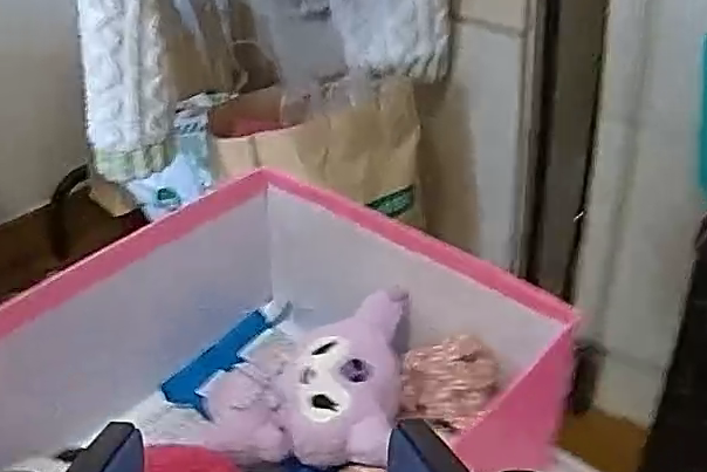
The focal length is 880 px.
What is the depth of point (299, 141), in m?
1.212
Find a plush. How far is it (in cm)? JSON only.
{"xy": [329, 410], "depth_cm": 40.6}
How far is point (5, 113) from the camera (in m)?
1.622
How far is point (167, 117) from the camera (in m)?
1.146
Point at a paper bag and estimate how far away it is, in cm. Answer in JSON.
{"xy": [355, 146], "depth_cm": 126.0}
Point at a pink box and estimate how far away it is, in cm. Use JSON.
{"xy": [82, 347], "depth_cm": 44.0}
